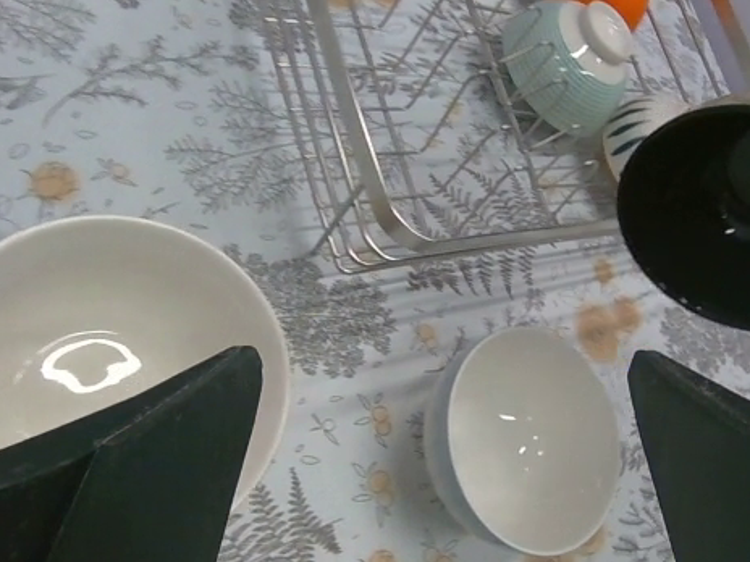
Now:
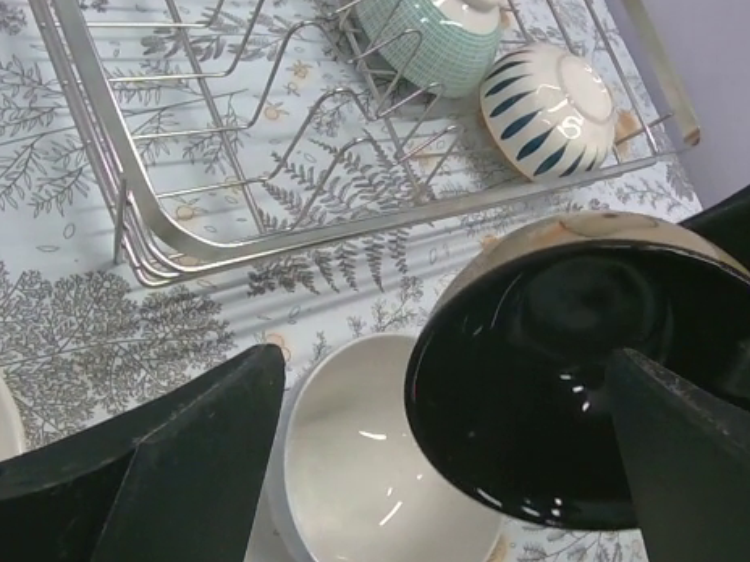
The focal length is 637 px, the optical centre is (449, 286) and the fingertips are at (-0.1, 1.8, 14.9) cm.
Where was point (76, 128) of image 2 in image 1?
[293, 144]
